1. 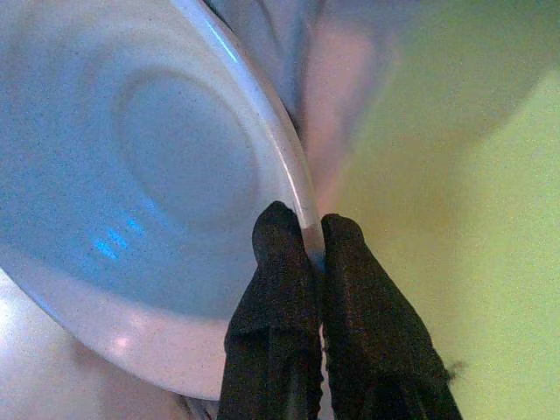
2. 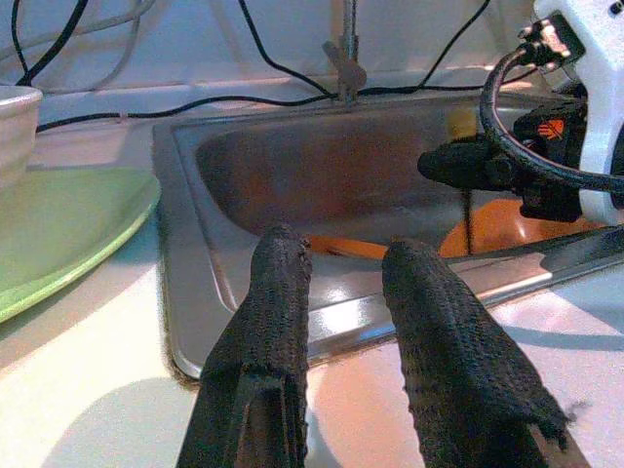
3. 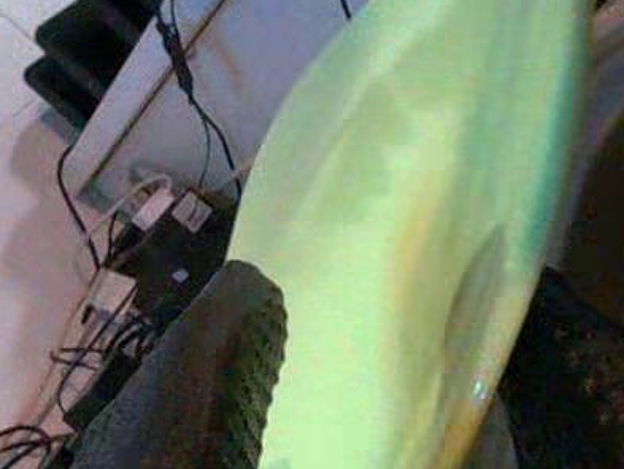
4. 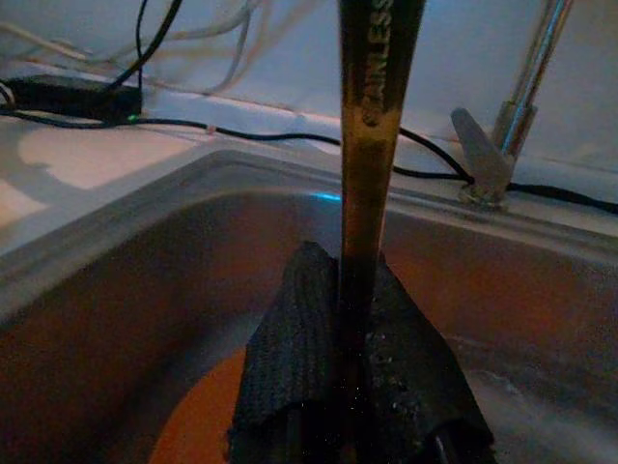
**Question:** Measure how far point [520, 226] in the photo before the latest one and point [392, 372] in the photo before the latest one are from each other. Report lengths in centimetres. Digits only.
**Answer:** 8.7

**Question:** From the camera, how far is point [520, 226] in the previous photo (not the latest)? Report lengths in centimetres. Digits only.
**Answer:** 7.4

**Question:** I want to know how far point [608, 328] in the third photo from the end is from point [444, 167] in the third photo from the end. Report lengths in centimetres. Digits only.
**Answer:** 12.7

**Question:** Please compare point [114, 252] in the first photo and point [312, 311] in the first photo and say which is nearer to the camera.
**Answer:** point [312, 311] in the first photo

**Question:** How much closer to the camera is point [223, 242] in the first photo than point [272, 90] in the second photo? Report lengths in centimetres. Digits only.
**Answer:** 37.2

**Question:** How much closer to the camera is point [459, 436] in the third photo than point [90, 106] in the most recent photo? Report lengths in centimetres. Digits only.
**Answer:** 35.2

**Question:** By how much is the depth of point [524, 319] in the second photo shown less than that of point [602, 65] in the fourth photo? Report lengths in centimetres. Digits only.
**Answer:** 16.8

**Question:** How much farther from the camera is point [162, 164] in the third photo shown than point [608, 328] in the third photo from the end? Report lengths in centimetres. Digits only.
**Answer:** 60.8

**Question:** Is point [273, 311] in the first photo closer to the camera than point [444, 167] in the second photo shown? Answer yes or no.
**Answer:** Yes

